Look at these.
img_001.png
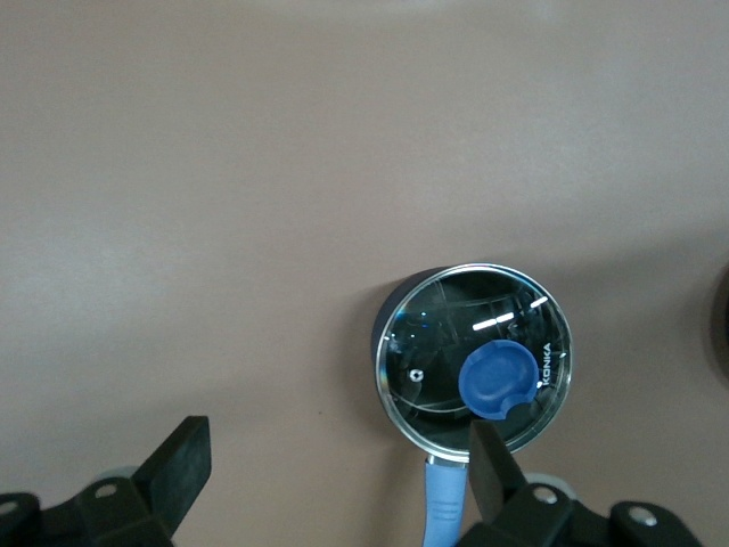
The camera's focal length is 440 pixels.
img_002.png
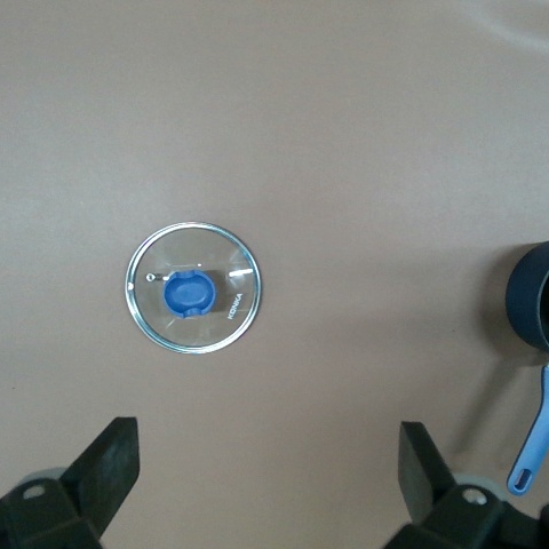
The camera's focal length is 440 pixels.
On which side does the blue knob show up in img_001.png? Right.
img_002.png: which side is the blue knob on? Left.
